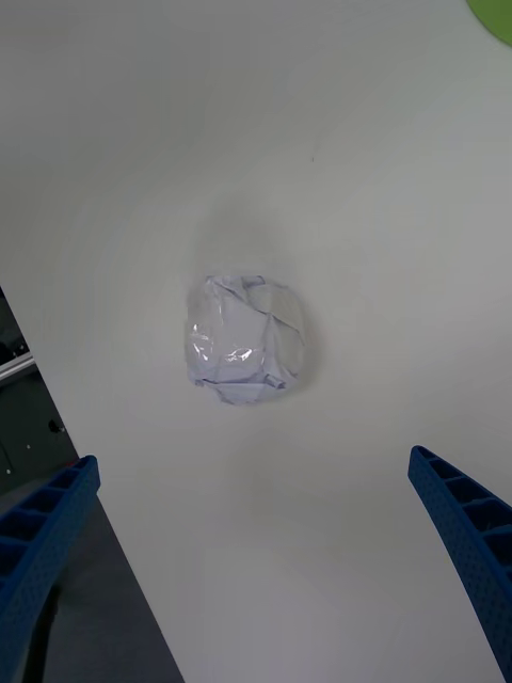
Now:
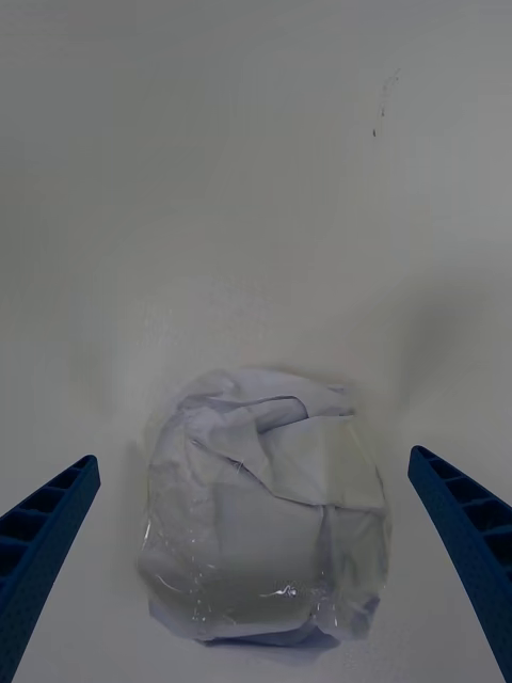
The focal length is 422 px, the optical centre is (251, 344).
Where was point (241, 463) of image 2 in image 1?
[235, 292]
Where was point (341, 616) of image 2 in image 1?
[274, 367]
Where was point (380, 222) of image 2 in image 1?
[317, 207]
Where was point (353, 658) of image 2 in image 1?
[287, 446]
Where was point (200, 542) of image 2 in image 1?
[214, 324]
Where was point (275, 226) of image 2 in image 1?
[260, 205]
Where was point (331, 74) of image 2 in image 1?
[296, 125]
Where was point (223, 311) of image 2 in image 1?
[228, 248]
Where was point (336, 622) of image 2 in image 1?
[271, 369]
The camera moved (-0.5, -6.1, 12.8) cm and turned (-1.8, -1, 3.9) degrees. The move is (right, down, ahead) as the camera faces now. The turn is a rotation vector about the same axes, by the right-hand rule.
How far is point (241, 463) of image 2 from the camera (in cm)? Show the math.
Match in image 1: (235, 292)
Lens distortion: small
Corrected for the turn = (235, 292) rotated by (1.8, 1, -3.9) degrees = (238, 279)
Disparity in y = 279 - 463 = -184 px
Pixels from centre = 279 - 344 = -65 px
Depth = (focal length × move down - pixels from centre × move ahead) / disparity = (422 × (-6.1) - (-65) × 12.8) / (-184) = (-2574.2 - (-832)) / (-184) = -1742.2 / (-184) = 9.5 cm
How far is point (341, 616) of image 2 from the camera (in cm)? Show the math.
Match in image 1: (274, 367)
Lens distortion: small
Corrected for the turn = (274, 367) rotated by (1.8, 1, -3.9) degrees = (282, 352)
Disparity in y = 352 - 616 = -264 px
Pixels from centre = 352 - 344 = 8 px
Depth = (focal length × move down - pixels from centre × move ahead) / disparity = (422 × (-6.1) - 8 × 12.8) / (-264) = (-2574.2 - 102.4) / (-264) = -2676.6 / (-264) = 10.1 cm
